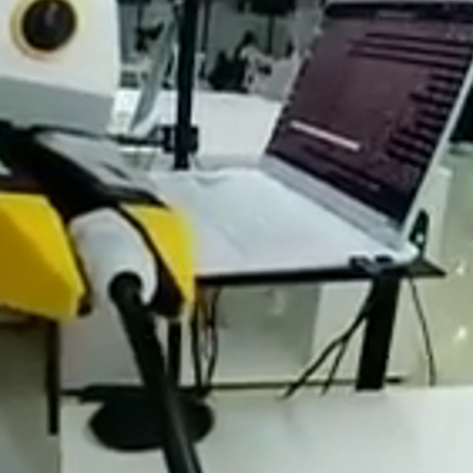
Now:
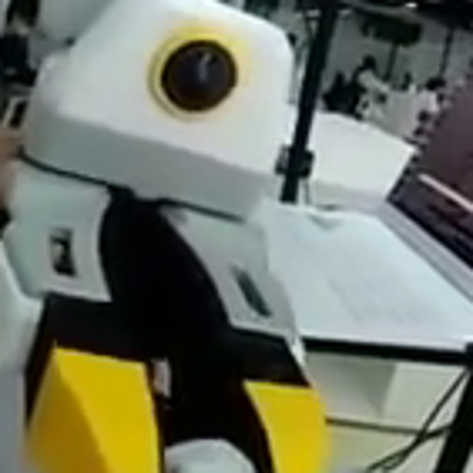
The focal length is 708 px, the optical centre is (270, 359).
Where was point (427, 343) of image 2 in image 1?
[312, 264]
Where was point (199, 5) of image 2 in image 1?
out of view
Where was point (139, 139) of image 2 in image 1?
[8, 79]
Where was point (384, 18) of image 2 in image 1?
out of view
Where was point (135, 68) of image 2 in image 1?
out of view
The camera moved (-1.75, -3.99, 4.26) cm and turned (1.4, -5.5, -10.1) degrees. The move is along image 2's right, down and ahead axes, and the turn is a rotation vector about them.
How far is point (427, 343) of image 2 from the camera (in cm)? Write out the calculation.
In image 1: (312, 264)
Lens distortion: small
Corrected for the turn = (312, 264) rotated by (-1.4, 5.5, 10.1) degrees = (395, 295)
Parallax in y = 295 - 343 = -48 px
Pixels from centre = 295 - 359 = -64 px
Depth = (focal length · move down - pixels from centre · move ahead) / parallax = (708 · (-3.99) - (-64) · 4.26) / (-48) = (-2824.92 - (-272.64)) / (-48) = -2552.28 / (-48) = 53.2 cm
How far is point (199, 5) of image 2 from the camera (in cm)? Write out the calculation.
In image 1: out of view, so can't triangulate
Depth ≈ 18.9 cm
